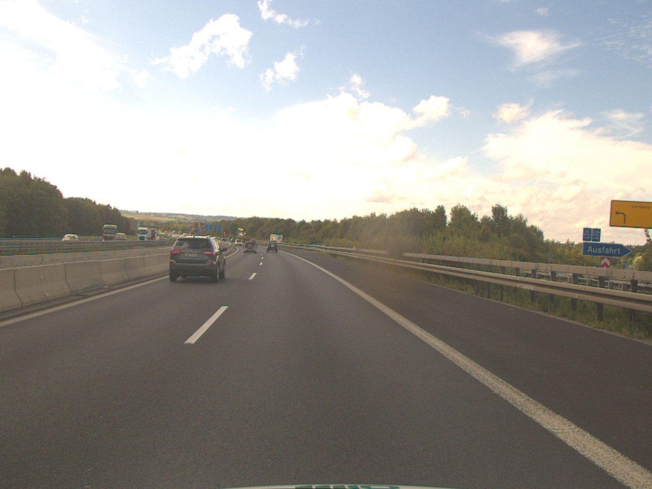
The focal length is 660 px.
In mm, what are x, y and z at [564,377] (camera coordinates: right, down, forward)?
(2846, 1519, 7925)

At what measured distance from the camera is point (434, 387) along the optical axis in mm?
7189

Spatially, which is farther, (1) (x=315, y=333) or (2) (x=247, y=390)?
(1) (x=315, y=333)

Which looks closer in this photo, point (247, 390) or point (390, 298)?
point (247, 390)

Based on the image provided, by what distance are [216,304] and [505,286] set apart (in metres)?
9.93

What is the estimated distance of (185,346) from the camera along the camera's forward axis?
9.84 metres

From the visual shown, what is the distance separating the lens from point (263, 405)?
6.37 metres

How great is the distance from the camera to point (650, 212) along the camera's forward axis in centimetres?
6510

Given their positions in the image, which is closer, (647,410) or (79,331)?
(647,410)

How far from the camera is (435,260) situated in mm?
30887

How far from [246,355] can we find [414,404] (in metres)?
3.31

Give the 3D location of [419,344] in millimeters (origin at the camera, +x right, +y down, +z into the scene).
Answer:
(1446, 1481, 10208)

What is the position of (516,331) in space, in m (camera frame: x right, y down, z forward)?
(3.49, 1.52, 12.17)

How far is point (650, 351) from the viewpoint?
10.0 metres

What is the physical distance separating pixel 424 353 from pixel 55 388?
5.05m

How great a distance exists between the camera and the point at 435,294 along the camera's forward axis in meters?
20.9

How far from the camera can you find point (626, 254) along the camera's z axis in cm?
4710

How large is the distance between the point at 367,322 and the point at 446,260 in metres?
16.4

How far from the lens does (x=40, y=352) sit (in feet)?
29.8

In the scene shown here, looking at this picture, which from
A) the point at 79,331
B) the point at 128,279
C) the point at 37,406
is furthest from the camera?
the point at 128,279

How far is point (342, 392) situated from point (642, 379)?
147 inches

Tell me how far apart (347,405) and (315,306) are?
9.85m

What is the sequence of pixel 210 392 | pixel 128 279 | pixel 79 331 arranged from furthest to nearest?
1. pixel 128 279
2. pixel 79 331
3. pixel 210 392
